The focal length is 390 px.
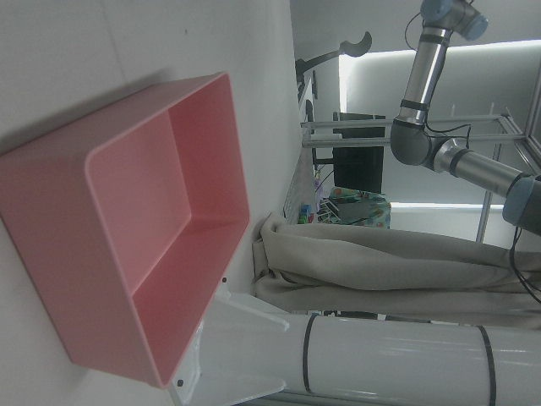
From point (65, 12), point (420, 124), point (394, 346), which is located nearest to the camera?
point (65, 12)

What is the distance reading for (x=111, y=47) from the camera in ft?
1.458

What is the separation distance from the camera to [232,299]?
77.2 centimetres

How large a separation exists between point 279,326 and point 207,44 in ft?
1.680

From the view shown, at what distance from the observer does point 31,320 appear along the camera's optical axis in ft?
1.111

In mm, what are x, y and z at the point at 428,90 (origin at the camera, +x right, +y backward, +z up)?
(453, -1129, 322)

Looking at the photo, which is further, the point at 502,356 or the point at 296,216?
the point at 296,216

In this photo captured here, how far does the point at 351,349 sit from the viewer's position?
1.931ft

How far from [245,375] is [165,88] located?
44.9cm

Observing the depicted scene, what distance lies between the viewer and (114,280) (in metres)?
0.305

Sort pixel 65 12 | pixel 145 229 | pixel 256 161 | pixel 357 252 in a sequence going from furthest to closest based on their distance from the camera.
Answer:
pixel 256 161 → pixel 357 252 → pixel 145 229 → pixel 65 12

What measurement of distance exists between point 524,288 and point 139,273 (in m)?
0.895

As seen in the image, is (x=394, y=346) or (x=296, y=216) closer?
(x=394, y=346)

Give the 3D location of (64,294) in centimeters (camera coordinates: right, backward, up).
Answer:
(-17.6, -33.1, -7.9)

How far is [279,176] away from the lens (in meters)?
1.320

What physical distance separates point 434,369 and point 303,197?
1293 mm

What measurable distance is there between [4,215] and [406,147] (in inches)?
43.31

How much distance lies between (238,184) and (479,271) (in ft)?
2.251

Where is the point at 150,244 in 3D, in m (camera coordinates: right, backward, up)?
(-0.165, -0.529, -0.059)

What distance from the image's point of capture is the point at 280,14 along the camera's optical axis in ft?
4.272

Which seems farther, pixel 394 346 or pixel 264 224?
pixel 264 224

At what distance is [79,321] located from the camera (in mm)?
345

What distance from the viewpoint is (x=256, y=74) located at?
1032 mm
